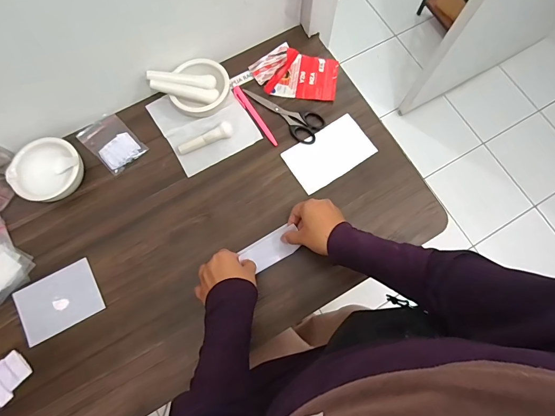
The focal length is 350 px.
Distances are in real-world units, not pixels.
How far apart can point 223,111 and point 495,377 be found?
0.528 m

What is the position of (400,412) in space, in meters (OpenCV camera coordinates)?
(0.070, 0.115, 0.200)

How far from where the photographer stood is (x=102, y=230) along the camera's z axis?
549 millimetres

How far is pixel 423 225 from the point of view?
541mm

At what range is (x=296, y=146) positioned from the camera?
579mm

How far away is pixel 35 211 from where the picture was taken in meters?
0.557

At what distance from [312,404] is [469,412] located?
112 millimetres

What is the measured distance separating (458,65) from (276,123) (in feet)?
3.873

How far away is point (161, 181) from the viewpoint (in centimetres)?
56.9

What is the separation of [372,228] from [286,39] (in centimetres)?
37.5

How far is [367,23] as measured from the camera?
161.5 centimetres

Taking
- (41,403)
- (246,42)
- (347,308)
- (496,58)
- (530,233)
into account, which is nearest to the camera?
(41,403)

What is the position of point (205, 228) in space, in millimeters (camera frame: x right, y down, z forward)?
(-113, 31, 552)

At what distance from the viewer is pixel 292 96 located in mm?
607

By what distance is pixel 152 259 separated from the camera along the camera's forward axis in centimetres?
53.9

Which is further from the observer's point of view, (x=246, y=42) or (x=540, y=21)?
(x=540, y=21)

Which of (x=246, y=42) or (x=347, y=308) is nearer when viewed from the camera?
(x=246, y=42)

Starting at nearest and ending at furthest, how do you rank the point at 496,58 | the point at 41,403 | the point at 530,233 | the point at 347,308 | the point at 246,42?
the point at 41,403 → the point at 246,42 → the point at 347,308 → the point at 530,233 → the point at 496,58

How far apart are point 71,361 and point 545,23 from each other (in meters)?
1.961

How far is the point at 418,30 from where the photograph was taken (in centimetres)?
149.8

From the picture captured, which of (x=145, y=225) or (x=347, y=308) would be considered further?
(x=347, y=308)

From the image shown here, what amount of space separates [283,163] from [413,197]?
0.708ft

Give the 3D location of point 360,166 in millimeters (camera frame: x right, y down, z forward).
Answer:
(135, -69, 568)
